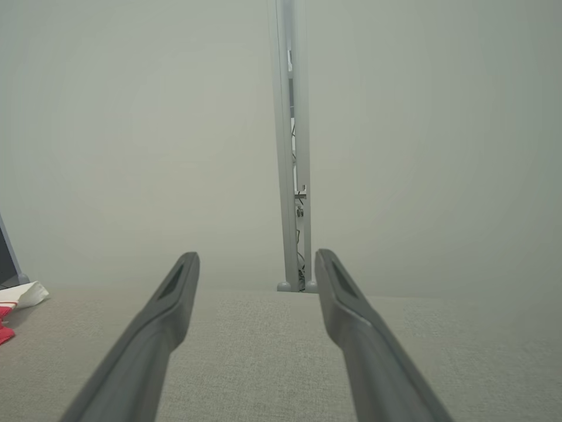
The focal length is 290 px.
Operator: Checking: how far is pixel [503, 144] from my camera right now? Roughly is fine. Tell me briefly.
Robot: Depth: 0.62 m.
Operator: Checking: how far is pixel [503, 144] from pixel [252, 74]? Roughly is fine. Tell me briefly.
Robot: It's about 0.54 m.
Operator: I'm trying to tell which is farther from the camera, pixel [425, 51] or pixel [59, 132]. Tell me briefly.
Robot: Pixel [59, 132] lies farther out.
